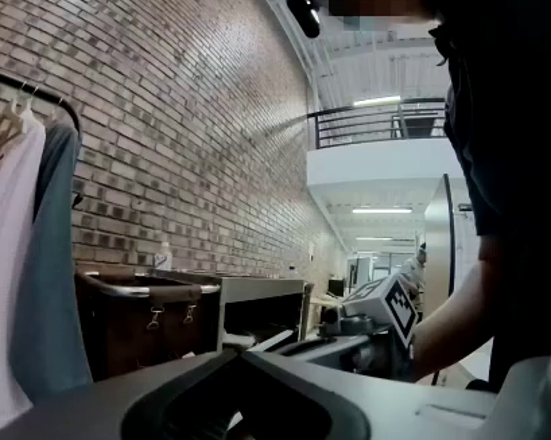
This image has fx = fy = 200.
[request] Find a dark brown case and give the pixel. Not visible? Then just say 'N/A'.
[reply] 143,308
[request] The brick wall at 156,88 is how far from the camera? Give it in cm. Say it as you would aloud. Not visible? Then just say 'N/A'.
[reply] Eighty-eight centimetres
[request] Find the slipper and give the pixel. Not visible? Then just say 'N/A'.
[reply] N/A
